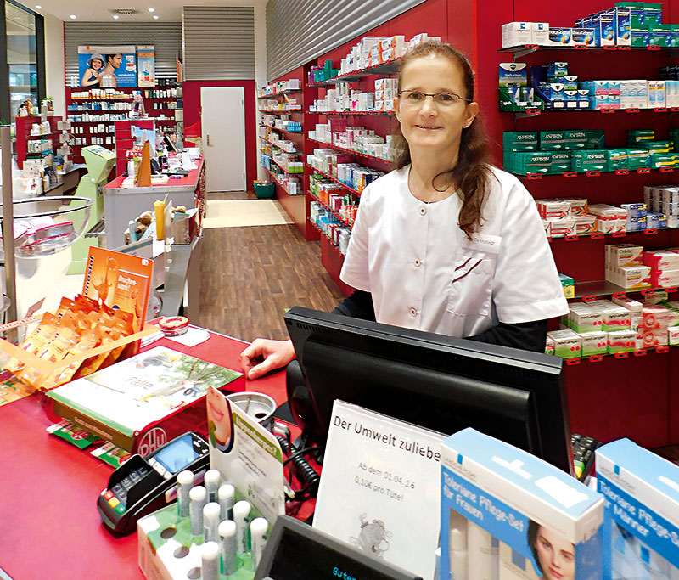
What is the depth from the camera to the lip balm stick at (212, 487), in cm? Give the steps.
Opposite edges: (212, 469), (212, 502)
True span across the view: about 5.6 cm
Apparent span = 502 - 469 = 33 px
Focal length: about 620 px
Depth = focal length * true span / apparent span = 620 * 5.6 / 33 = 105.2 cm
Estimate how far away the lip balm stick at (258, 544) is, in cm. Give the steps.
Opposite edges: (255, 518), (255, 570)
True span across the view: about 8.2 cm
Apparent span = 570 - 518 = 52 px
Depth = focal length * true span / apparent span = 620 * 8.2 / 52 = 97.8 cm
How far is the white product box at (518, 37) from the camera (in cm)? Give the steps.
Opposite edges: (501, 35), (532, 35)
True span across the view: about 14.3 cm
Apparent span = 532 - 501 = 31 px
Depth = focal length * true span / apparent span = 620 * 14.3 / 31 = 286.0 cm
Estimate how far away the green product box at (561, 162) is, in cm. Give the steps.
Opposite edges: (561, 151), (561, 174)
True span across the view: about 11.2 cm
Apparent span = 174 - 151 = 23 px
Depth = focal length * true span / apparent span = 620 * 11.2 / 23 = 301.9 cm
